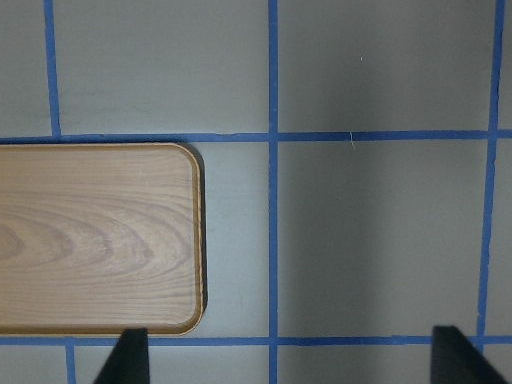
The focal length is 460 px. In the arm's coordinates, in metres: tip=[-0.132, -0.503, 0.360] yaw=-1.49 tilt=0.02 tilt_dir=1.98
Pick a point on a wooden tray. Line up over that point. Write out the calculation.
Wooden tray: pixel (60, 239)
Spot straight below the gripper: (269, 185)
Error right in the picture ~ -0.241 m
Error up in the picture ~ -0.062 m
Picture right, in the arm's axes = (cos(yaw), sin(yaw)) = (cos(-1.49), sin(-1.49)) = (0.081, -0.997)
Picture up, in the arm's axes = (-sin(yaw), cos(yaw)) = (0.997, 0.081)
Move = error right * picture right + error up * picture up = -0.241 * (0.081, -0.997) + (-0.062) * (0.997, 0.081) = (-0.081, 0.235) m
New position = tip + move = (-0.132, -0.503) + (-0.081, 0.235) = (-0.213, -0.268) m
Distance to move = sqrt((-0.081)**2 + 0.235**2) = 0.249 m
Lined up before the move (within 0.02 m)? 0.249 >= 0.02, so no
